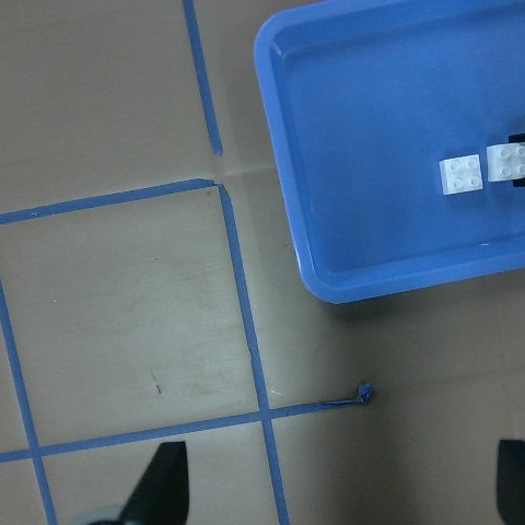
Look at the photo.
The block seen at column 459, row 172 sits 18.4 in from the camera.
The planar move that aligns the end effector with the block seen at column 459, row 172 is 5.1 in right and 4.3 in up.
